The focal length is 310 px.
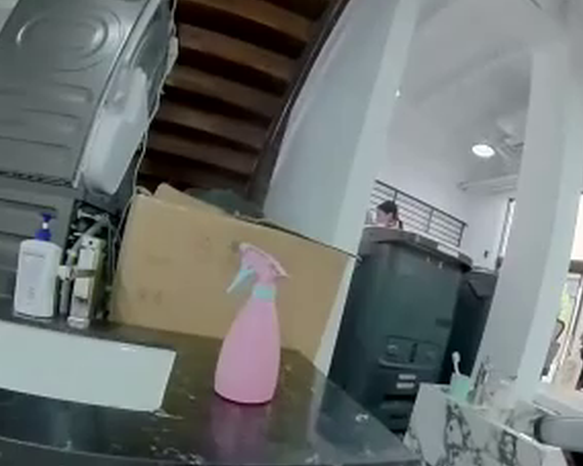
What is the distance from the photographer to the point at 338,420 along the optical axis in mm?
347

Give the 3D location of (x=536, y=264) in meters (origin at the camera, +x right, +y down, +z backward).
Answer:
(1.034, 0.072, -1.075)

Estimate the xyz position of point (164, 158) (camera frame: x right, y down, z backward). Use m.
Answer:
(-1.006, -0.619, -2.555)

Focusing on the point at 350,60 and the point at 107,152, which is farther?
the point at 350,60

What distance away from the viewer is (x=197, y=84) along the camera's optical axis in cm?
208.1

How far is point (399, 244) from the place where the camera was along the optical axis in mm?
1220

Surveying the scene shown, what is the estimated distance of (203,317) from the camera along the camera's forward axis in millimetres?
697

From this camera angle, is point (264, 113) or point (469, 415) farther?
point (264, 113)

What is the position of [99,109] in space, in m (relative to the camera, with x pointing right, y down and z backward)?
(-0.577, -0.396, -0.918)

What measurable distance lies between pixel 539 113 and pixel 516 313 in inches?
42.56

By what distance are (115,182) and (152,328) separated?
65.6 cm

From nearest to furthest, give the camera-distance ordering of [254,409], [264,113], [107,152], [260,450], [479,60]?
[260,450]
[254,409]
[107,152]
[264,113]
[479,60]

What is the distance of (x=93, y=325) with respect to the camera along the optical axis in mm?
588

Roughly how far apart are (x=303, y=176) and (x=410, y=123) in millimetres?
4136

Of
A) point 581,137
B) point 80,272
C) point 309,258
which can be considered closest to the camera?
point 80,272

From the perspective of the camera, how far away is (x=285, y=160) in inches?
94.27

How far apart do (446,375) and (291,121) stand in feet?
6.814

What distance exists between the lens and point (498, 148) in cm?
484.3

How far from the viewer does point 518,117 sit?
4.006 meters

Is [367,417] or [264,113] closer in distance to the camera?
[367,417]

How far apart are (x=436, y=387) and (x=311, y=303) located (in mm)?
495

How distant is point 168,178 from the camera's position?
8.436 ft

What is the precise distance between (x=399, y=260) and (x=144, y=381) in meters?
1.061
